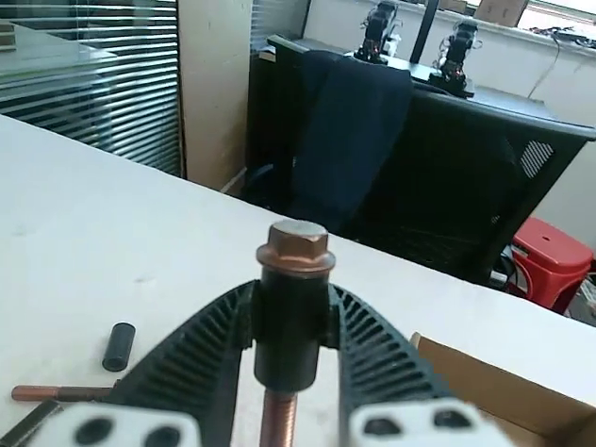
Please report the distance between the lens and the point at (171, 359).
Close to 3.7 in.
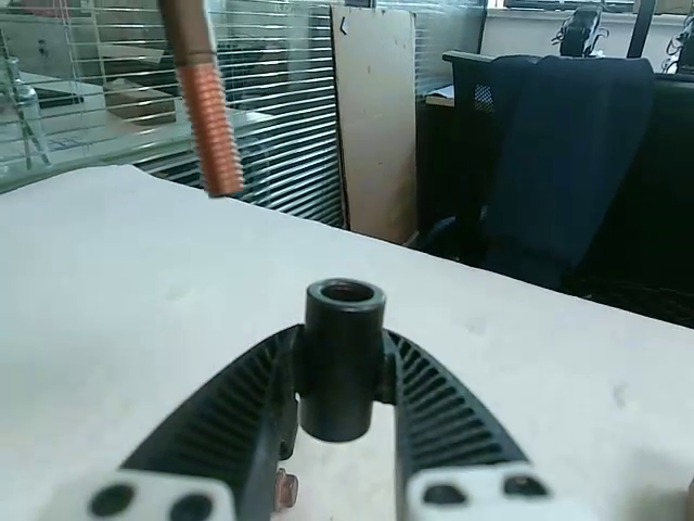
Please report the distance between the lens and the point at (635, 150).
Close to 18.5 in.
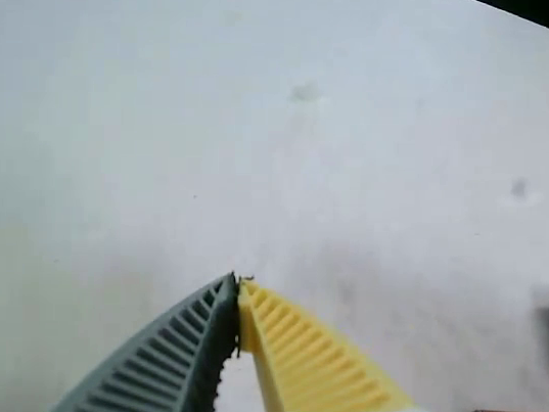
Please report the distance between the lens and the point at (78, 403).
Close to 3.2 in.
